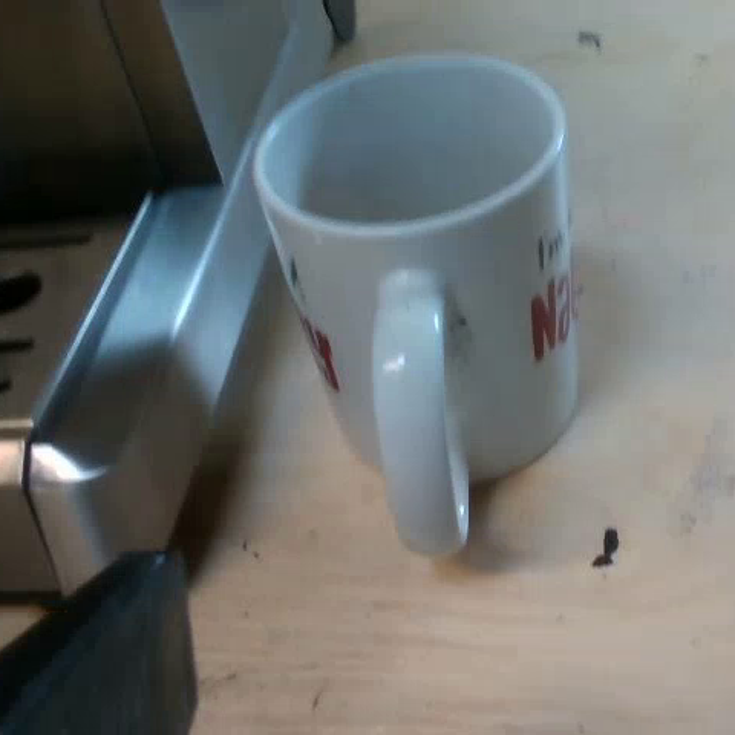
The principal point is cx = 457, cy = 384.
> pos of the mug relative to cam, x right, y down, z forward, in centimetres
(-0.7, -2.9, 22.2)
